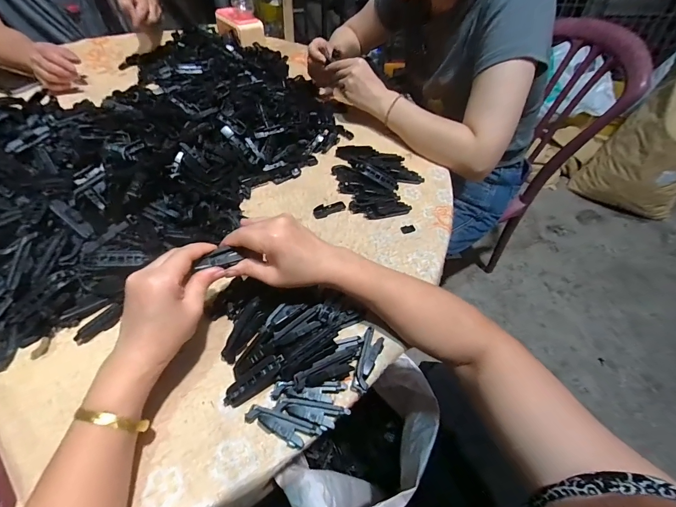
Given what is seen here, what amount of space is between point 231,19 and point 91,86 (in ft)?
1.131

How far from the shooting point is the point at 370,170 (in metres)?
0.501

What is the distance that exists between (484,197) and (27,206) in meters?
0.851

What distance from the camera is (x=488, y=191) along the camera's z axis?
78.1cm

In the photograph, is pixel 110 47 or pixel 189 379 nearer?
pixel 189 379

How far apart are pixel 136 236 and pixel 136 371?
21.5 cm

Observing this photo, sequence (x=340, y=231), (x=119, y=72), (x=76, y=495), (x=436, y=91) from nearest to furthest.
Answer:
(x=76, y=495) < (x=340, y=231) < (x=436, y=91) < (x=119, y=72)

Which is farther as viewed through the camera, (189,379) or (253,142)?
(253,142)

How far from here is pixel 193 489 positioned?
0.291 metres

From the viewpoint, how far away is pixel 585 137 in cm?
55.0

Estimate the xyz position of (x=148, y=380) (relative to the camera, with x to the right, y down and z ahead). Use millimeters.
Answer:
(-162, 108, 272)

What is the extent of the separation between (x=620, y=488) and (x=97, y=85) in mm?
1011

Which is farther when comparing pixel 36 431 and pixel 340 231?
pixel 340 231

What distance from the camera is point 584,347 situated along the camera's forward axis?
3.943 ft

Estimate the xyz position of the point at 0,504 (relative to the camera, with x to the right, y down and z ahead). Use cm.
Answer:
(-28.6, 21.2, 27.0)

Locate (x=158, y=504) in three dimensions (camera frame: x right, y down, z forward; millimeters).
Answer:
(-160, 224, 285)

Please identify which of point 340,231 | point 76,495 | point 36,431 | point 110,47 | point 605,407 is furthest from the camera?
point 605,407

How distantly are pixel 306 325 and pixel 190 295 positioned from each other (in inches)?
4.89

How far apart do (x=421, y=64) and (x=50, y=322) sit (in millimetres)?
726

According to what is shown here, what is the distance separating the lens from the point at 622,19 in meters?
0.977

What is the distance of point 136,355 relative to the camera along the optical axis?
10.62 inches

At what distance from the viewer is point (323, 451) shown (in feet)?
2.653

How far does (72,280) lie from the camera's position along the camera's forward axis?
0.374 m
